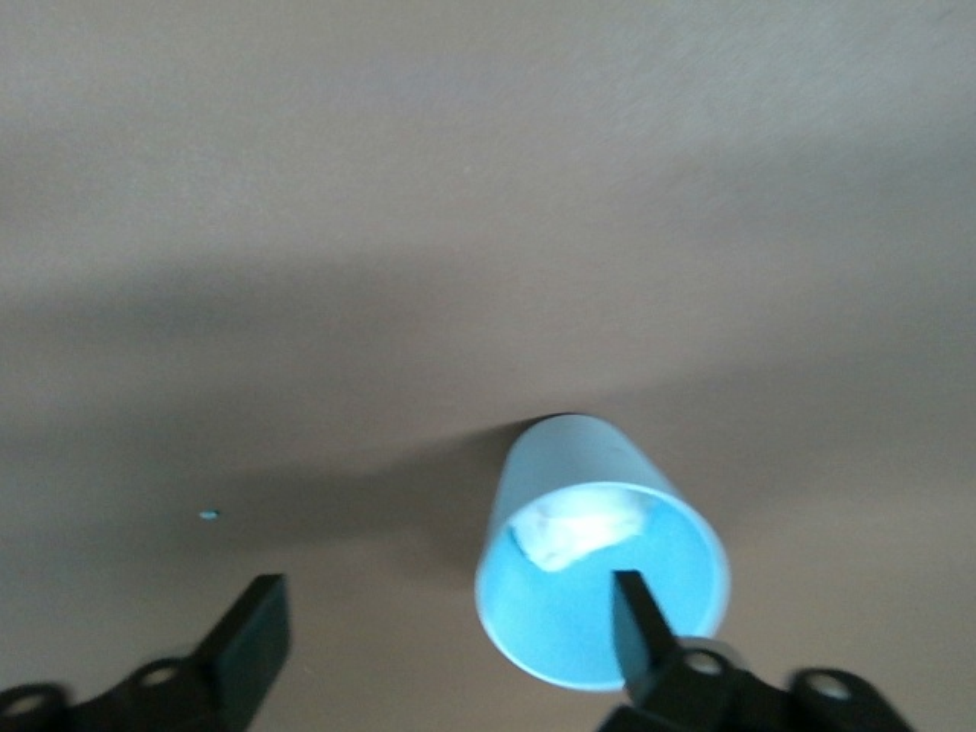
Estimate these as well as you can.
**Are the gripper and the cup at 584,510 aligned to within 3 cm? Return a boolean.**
False

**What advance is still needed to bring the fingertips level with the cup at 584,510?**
Estimated 6.1 cm.

